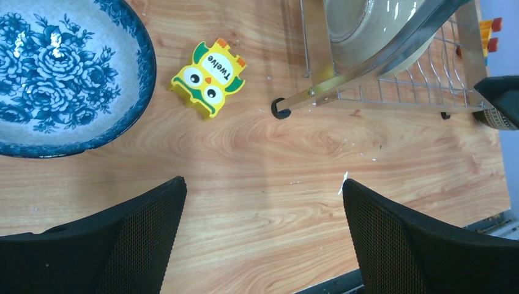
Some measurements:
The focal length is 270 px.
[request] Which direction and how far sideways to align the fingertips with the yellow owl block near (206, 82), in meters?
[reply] 0.053 meters to the left
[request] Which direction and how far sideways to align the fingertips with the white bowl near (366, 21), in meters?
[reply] 0.084 meters to the right
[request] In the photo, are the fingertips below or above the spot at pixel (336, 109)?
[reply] below
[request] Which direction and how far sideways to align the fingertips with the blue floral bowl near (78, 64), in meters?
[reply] 0.138 meters to the left
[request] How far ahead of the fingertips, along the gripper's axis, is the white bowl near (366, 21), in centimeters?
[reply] about 14.2 centimeters
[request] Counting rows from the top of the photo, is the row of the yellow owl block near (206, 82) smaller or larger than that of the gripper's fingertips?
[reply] smaller
